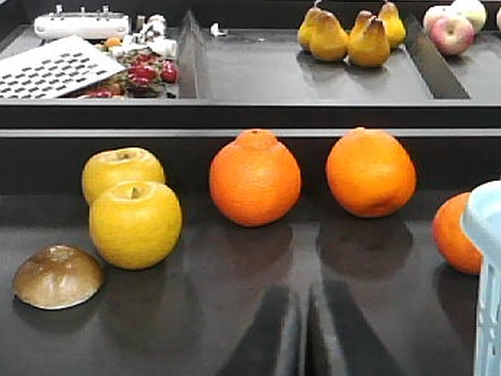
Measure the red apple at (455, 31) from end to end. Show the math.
Physical span ≈ 7.5 cm
Edges: (436, 44), (470, 22)
Span in the image = sqrt((470 - 436)^2 + (44 - 22)^2) = 40 px
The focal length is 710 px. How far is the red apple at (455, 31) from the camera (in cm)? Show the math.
Distance from the camera = focal length * physical span / span in the image = 710 * 7.5 / 40 = 133.1 cm
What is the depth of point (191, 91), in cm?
102.3
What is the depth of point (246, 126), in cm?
87.5
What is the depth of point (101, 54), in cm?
109.7
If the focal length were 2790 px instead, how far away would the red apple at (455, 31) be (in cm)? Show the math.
Distance from the camera = focal length * physical span / span in the image = 2790 * 7.5 / 40 = 523.1 cm
